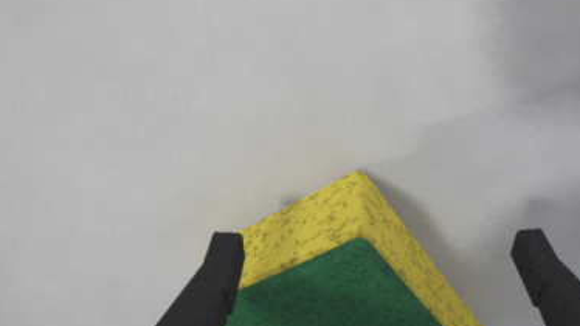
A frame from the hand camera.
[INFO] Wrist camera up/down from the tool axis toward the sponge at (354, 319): Down
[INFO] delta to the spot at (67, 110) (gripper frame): Left by 10 centimeters, up by 3 centimeters, forward by 3 centimeters
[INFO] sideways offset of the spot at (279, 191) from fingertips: Left by 3 centimeters
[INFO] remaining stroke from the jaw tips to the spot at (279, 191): 3 centimeters
